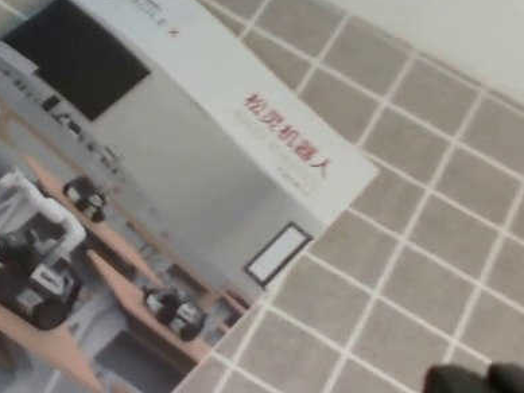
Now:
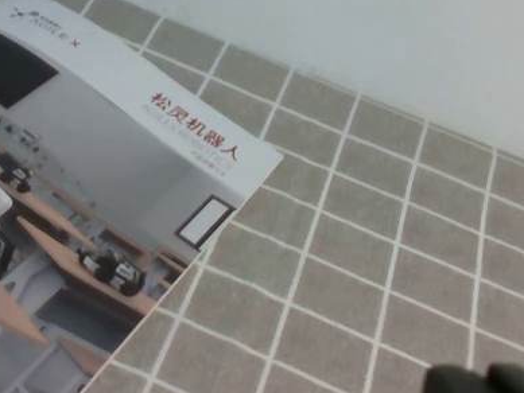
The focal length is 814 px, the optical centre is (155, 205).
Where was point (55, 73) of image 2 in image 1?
[147, 73]
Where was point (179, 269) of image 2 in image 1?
[241, 311]
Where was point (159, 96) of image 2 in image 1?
[254, 97]
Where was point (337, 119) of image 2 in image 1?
[451, 121]
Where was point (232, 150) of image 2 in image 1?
[323, 164]
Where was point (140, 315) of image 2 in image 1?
[194, 362]
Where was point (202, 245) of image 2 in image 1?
[270, 283]
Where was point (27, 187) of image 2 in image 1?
[102, 216]
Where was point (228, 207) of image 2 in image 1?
[305, 237]
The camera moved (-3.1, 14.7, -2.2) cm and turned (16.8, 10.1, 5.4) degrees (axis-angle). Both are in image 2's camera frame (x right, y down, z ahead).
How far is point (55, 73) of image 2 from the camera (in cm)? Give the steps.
Match in image 1: (147, 73)
Lens distortion: small
Without the rotation = (147, 73) rotated by (-16.8, -10.1, -5.4) degrees = (0, 322)
Parallax in y = 322 - 73 = 249 px
Pixels from centre = 322 - 205 = 117 px
Depth = (focal length * move down - pixels from centre * move ahead) / parallax = (814 * 14.7 - 117 * (-2.2)) / 249 = (11965.8 - (-257.4)) / 249 = 12223.2 / 249 = 49.1 cm
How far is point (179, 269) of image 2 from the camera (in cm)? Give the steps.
Match in image 1: (241, 311)
Lens distortion: small
Without the rotation = (241, 311) rotated by (-16.8, -10.1, -5.4) degrees = (120, 568)
Parallax in y = 568 - 269 = 299 px
Pixels from centre = 568 - 205 = 363 px
Depth = (focal length * move down - pixels from centre * move ahead) / parallax = (814 * 14.7 - 363 * (-2.2)) / 299 = (11965.8 - (-798.6)) / 299 = 12764.4 / 299 = 42.7 cm
